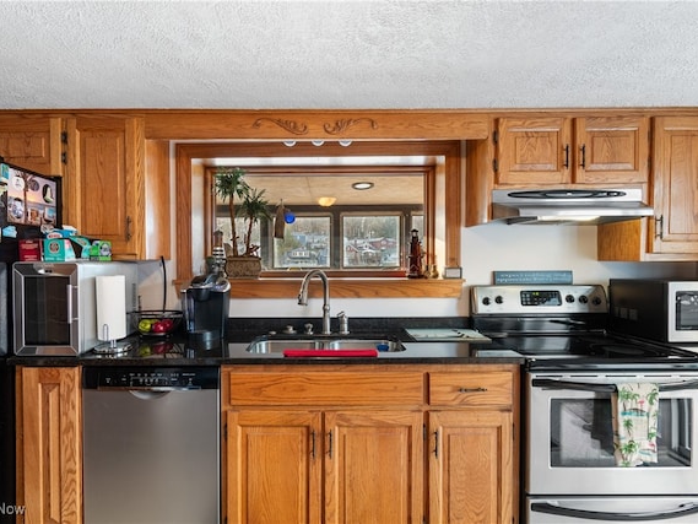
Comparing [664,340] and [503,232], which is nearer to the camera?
[664,340]

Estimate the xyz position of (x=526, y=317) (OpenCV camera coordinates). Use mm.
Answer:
(1000, 310, 2373)

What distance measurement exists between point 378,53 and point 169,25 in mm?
688

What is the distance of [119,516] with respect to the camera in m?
1.77

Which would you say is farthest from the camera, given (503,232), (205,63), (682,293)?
(503,232)

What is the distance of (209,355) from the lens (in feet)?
5.97

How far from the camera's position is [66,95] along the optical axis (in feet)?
6.19

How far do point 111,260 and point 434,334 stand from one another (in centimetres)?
168

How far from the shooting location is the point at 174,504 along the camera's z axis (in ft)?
5.80

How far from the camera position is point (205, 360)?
69.9 inches

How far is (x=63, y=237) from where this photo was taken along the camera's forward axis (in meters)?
1.86

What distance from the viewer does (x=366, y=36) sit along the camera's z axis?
54.6 inches

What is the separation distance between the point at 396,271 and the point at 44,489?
1984mm

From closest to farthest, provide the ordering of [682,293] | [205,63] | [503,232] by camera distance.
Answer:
[205,63]
[682,293]
[503,232]

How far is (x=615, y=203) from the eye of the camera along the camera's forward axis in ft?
6.47

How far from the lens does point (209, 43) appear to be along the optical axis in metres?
1.43

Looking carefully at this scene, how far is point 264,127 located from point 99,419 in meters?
1.49

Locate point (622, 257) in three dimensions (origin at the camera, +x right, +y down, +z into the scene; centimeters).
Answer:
(145, -3, 223)

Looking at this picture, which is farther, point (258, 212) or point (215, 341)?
point (258, 212)

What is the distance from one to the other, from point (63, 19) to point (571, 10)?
1.54 m

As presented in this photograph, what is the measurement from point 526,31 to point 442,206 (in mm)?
1214

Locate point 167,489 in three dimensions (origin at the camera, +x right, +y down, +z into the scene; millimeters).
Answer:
(-757, 947, 1764)

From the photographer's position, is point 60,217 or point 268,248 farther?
point 268,248
